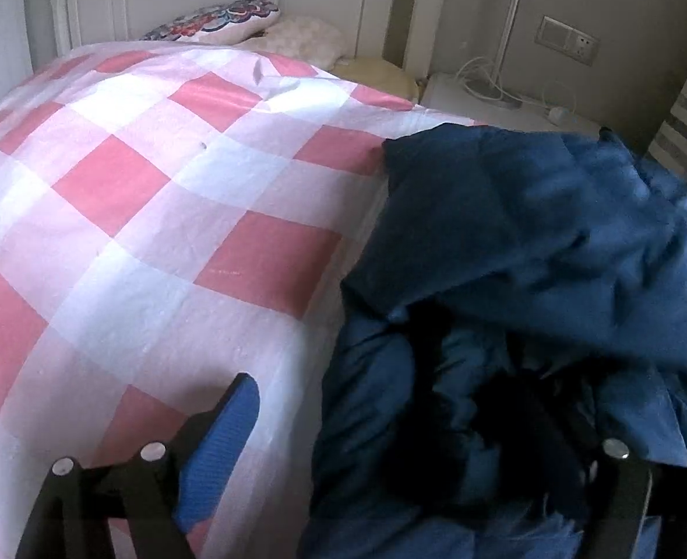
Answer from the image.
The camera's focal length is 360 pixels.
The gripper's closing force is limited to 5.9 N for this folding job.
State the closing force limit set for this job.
5.9 N

If I'm looking through this camera, how far away is the spot at pixel (x=587, y=330)? No need to be exact. Spell it out.
Nine centimetres.

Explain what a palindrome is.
A palindrome is a word or phrase that reads the same forwards and backwards.

Given the pink-and-white checked bedspread at (x=111, y=226) and the wall socket at (x=569, y=39), return the one farther from the camera.
The wall socket.

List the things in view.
bed, checked cover, dark blue padded garment, pillows, bedside table, cable, wall socket, gripper fingers

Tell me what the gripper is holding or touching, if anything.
possibly the dark blue padded fabric

Estimate the camera's range to the large navy quilted jacket at (x=589, y=272). No need to be exact. Spell it out.
Ten centimetres.

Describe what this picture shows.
A gripper is positioned over a bed with a checked cover, where a dark blue padded garment lies partly folded.

how much deeper in the frame is the white nightstand at (x=452, y=98) than the spot at pixel (x=316, y=300)
No need to be exact. Spell it out.
Fifty-five centimetres.

